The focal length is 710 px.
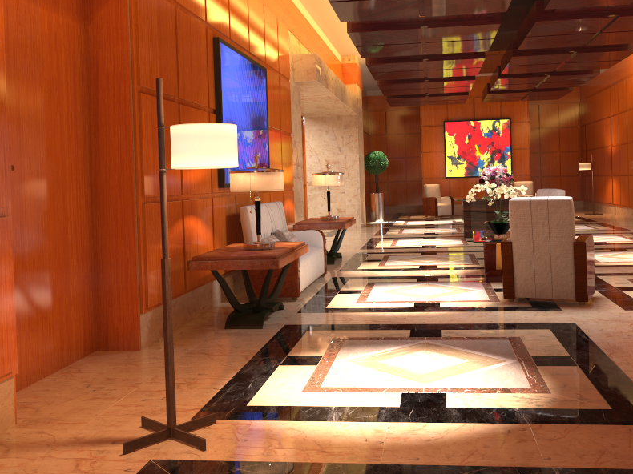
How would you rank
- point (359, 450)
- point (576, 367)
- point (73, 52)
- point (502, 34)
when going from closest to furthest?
point (359, 450) → point (576, 367) → point (73, 52) → point (502, 34)

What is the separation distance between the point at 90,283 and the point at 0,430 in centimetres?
169

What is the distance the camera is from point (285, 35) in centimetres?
1019

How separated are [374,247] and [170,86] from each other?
22.8 ft

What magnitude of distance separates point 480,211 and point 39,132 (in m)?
9.94

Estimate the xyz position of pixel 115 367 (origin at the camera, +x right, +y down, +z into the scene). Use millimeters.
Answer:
(-1301, 841, 4717)

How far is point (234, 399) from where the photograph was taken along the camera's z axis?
12.8ft

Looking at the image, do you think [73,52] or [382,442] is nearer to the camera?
[382,442]

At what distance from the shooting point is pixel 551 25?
984 cm

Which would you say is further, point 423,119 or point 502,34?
point 423,119

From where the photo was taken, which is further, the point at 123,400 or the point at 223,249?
the point at 223,249

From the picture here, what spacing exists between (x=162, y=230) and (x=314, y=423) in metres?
1.18

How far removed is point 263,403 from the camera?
150 inches

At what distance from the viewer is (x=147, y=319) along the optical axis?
5294mm

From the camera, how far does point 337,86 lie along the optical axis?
13.5 m

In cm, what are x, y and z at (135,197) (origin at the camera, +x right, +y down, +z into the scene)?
(-129, -28, 509)

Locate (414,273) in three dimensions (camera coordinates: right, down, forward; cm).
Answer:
(120, 44, 870)

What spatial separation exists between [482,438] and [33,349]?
8.99ft

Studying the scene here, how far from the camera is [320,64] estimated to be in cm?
1142

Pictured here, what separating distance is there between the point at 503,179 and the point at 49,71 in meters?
10.0

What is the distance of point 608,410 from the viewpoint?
3484mm

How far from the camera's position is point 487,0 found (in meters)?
8.34

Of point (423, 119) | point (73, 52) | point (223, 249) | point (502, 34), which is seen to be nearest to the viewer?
point (73, 52)
